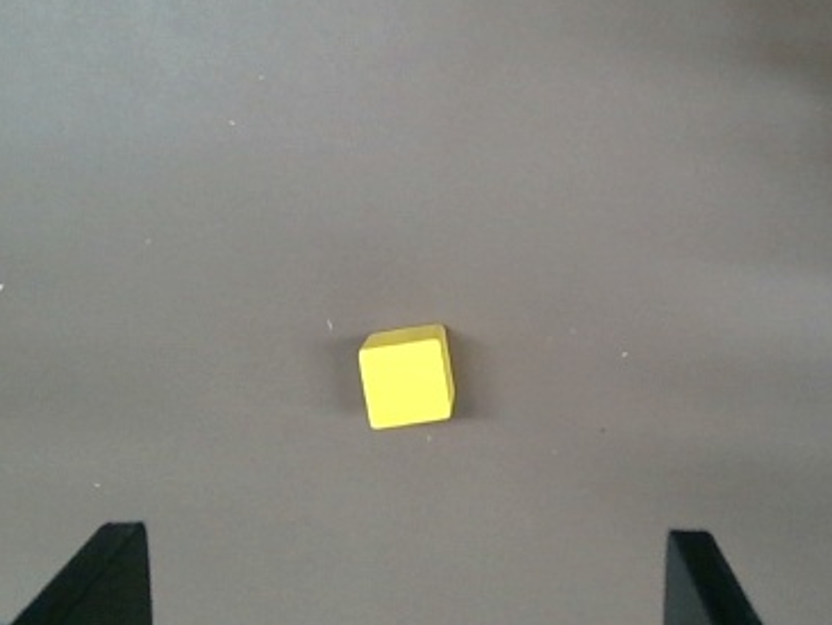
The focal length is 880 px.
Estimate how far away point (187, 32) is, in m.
0.56
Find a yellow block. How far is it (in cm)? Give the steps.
Location: (405, 364)
Endpoints: (400, 331), (413, 423)
Size in pixels = sqrt((413 - 400)^2 + (423 - 331)^2) = 93 px
True size: about 5.6 cm
Distance = focal length * true size / size in pixels = 880 * 5.6 / 93 = 53.0 cm
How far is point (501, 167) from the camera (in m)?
0.56
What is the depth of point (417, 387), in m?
0.53
